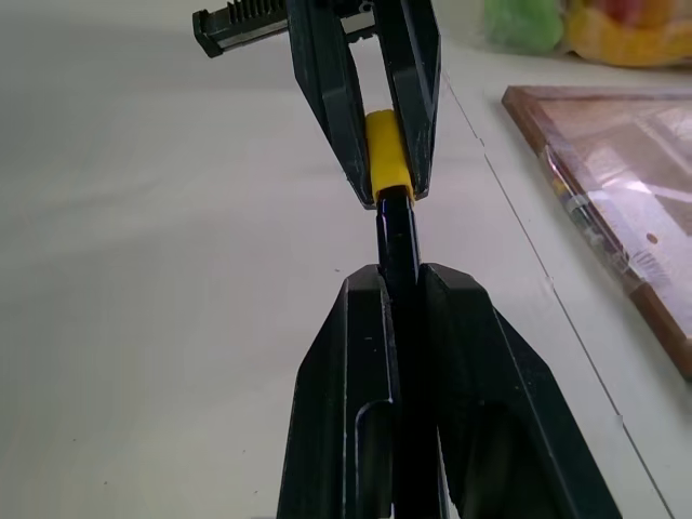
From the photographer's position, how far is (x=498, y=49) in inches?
17.37

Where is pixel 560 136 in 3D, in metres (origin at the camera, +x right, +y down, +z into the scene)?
(0.184, -0.102, 0.355)

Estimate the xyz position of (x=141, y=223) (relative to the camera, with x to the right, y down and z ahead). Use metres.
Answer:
(-0.122, -0.022, 0.260)

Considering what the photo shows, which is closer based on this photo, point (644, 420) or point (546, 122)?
point (644, 420)

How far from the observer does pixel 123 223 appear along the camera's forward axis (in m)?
0.258

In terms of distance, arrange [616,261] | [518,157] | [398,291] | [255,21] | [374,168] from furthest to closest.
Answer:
1. [518,157]
2. [616,261]
3. [255,21]
4. [374,168]
5. [398,291]

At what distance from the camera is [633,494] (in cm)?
20.2

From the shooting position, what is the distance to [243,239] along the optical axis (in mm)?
262

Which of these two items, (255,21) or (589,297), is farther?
(589,297)

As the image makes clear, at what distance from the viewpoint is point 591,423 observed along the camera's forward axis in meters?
0.220

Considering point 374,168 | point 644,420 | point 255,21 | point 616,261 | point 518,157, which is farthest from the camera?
point 518,157

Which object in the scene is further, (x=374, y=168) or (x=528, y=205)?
(x=528, y=205)

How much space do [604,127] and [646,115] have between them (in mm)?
63

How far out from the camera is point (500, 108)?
0.391 m

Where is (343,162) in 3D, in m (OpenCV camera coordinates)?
(0.001, -0.025, 0.112)

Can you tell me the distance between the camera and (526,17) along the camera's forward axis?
0.410 meters

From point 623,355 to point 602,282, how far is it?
2.02 inches

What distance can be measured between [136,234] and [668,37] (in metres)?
0.517

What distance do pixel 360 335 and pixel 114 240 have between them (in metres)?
0.228

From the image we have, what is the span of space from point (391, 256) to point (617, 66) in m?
0.503

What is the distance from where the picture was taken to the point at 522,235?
0.971 ft

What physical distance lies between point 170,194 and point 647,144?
15.48 inches

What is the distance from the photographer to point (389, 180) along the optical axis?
109 mm
